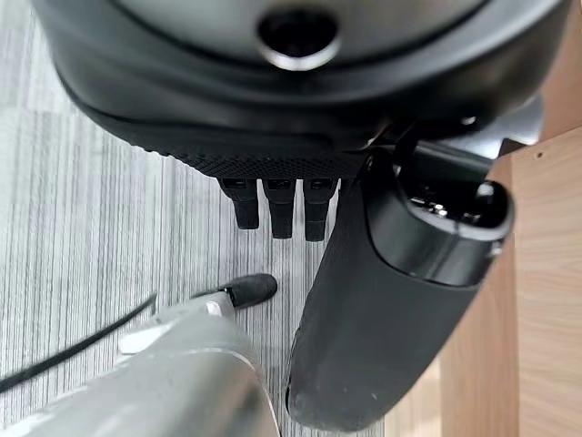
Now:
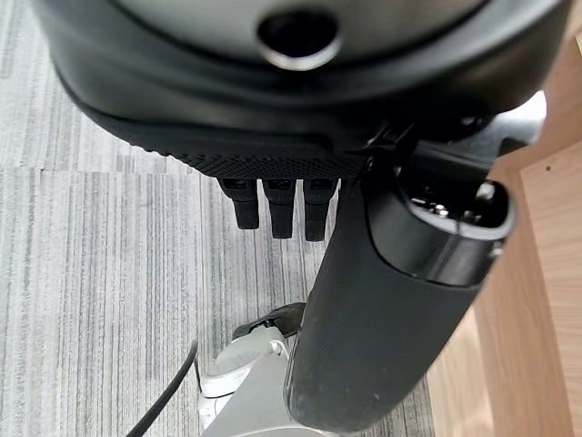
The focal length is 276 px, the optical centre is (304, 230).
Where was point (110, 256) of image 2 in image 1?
[60, 207]
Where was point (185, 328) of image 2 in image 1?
[139, 289]
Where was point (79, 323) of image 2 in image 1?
[26, 276]
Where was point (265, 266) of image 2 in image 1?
[230, 232]
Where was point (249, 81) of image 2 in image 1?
on the gripper
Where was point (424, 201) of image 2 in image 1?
on the gripper
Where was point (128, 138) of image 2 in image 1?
on the gripper
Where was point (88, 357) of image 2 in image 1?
[35, 311]
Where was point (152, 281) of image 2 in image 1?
[105, 238]
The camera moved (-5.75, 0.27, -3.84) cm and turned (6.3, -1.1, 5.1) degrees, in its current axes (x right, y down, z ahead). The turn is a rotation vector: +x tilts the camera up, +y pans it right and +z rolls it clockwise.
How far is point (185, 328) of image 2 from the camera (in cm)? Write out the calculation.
In image 1: (139, 289)
Lens distortion: small
With the camera's turn undone = (139, 289) rotated by (-6.3, 1.1, -5.1) degrees = (148, 335)
Disparity in x = 148 - 185 = -37 px
Pixels from centre = 148 - 304 = -156 px
Depth = (focal length * move right - pixels from centre * move ahead) / disparity = (276 * (-5.75) - (-156) * (-3.84)) / (-37) = (-1587 - 599.04) / (-37) = -2186.04 / (-37) = 59.1 cm
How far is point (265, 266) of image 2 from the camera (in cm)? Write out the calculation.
In image 1: (230, 232)
Lens distortion: small
With the camera's turn undone = (230, 232) rotated by (-6.3, 1.1, -5.1) degrees = (237, 269)
Disparity in x = 237 - 265 = -28 px
Pixels from centre = 237 - 304 = -67 px
Depth = (focal length * move right - pixels from centre * move ahead) / disparity = (276 * (-5.75) - (-67) * (-3.84)) / (-28) = (-1587 - 257.28) / (-28) = -1844.28 / (-28) = 65.9 cm
